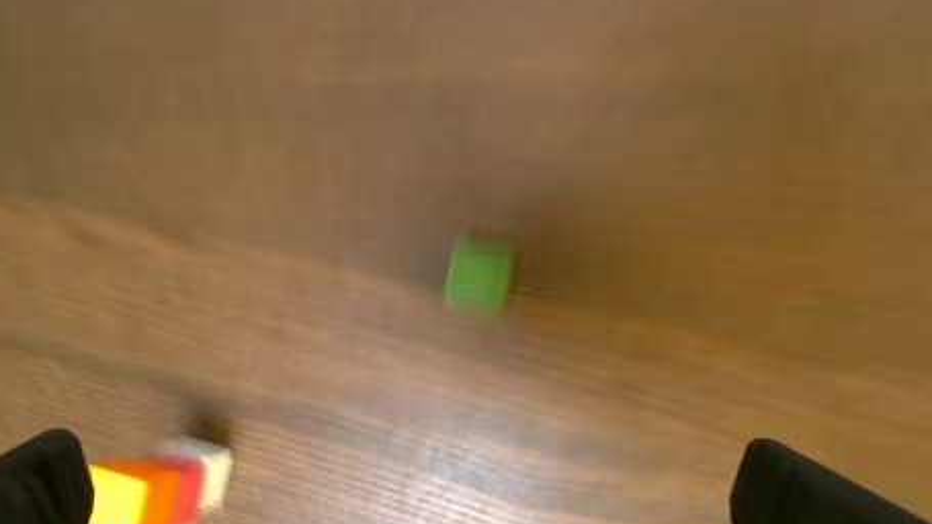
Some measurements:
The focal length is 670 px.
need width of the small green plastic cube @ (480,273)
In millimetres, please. 28
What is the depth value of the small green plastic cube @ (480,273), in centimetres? 30.1
